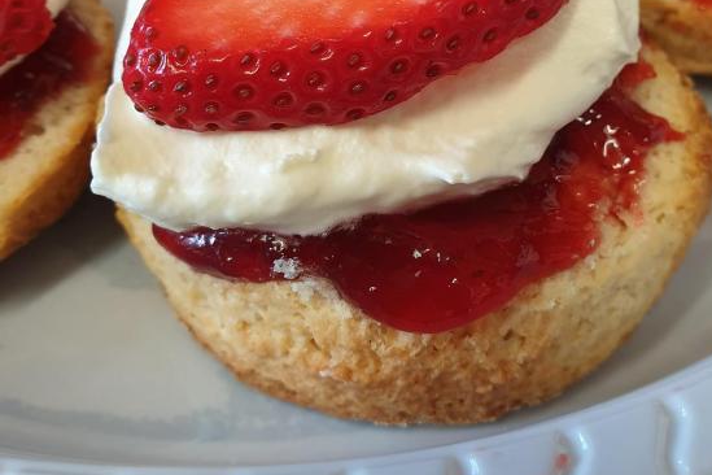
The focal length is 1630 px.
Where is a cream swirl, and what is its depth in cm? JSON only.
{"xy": [392, 142], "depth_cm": 15.7}
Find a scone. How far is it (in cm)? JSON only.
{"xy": [400, 131], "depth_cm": 15.7}
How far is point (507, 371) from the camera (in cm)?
16.7
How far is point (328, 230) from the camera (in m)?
0.162
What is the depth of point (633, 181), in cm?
17.5
